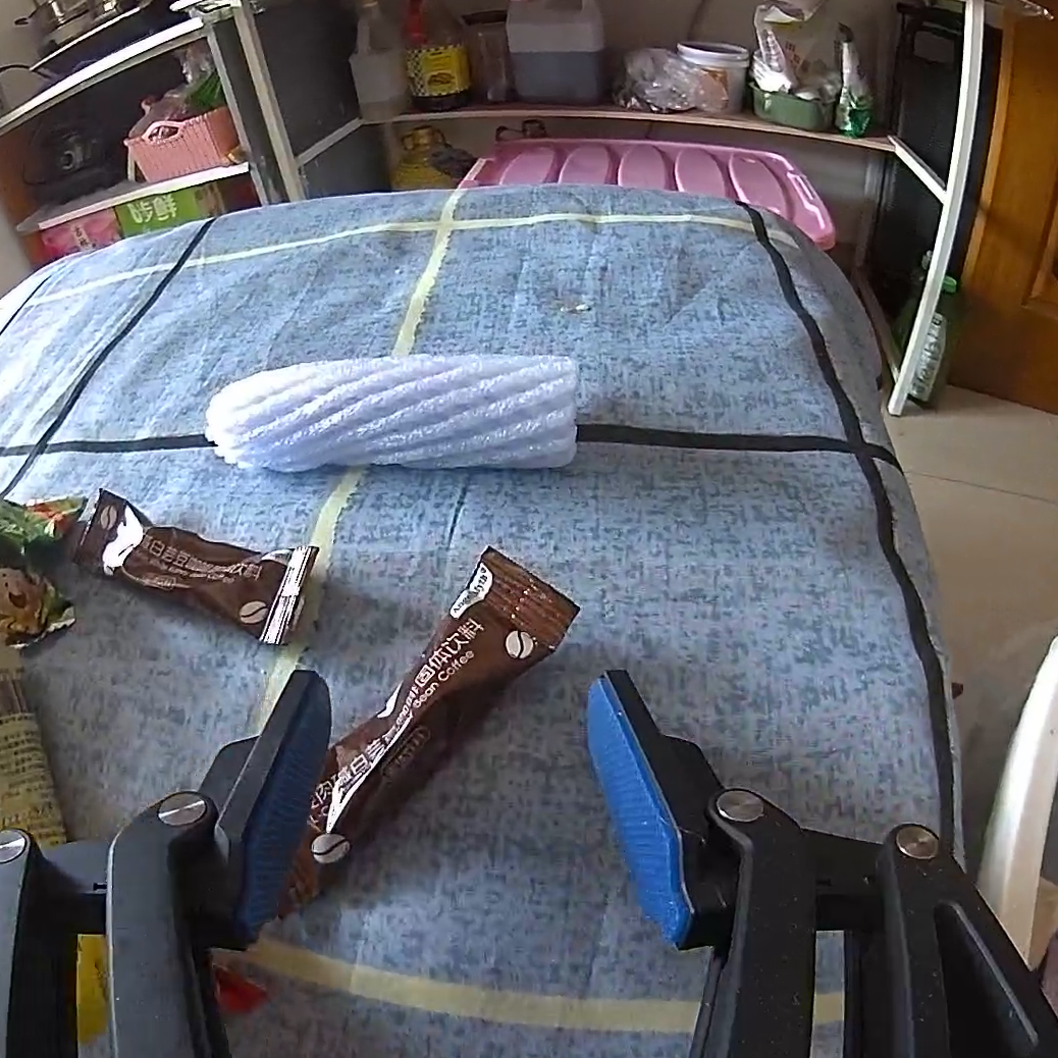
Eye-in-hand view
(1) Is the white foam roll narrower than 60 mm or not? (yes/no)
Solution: yes
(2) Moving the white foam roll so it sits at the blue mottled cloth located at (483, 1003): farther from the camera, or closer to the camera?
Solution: closer
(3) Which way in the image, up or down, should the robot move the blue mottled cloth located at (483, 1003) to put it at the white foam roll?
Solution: up
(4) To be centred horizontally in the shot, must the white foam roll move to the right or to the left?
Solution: right
